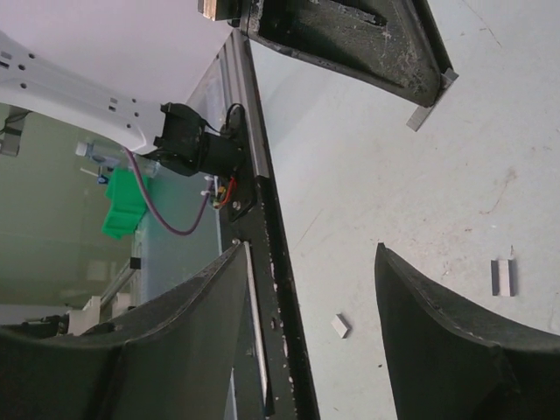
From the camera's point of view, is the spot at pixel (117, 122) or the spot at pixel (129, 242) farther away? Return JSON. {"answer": "spot at pixel (129, 242)"}
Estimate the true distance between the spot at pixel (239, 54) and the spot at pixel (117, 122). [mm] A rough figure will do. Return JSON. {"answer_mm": 331}
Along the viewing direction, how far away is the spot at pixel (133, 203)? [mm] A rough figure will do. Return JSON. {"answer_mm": 982}
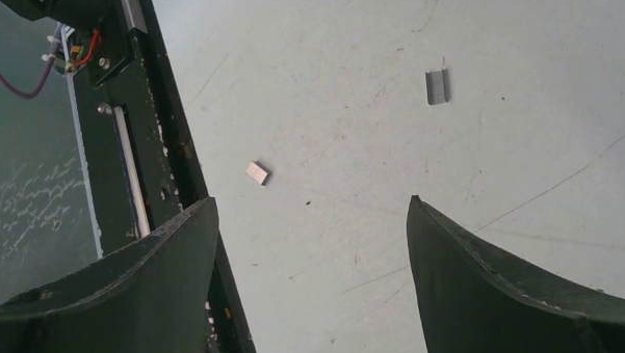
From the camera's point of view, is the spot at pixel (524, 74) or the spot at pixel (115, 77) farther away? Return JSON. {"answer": "spot at pixel (115, 77)"}
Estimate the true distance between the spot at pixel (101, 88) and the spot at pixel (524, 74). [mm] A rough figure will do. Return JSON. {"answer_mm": 467}
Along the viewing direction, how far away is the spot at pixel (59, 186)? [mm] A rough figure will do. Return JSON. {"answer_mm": 547}
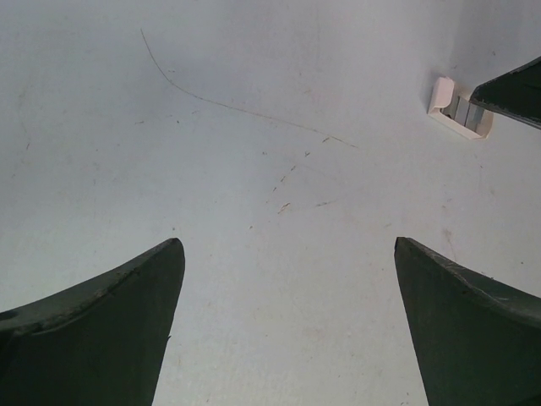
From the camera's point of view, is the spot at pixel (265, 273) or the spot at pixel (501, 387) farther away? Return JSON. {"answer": "spot at pixel (265, 273)"}
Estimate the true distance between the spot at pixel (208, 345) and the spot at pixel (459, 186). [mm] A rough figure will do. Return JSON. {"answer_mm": 245}
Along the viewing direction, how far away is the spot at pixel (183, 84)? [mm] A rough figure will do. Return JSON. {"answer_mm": 235}
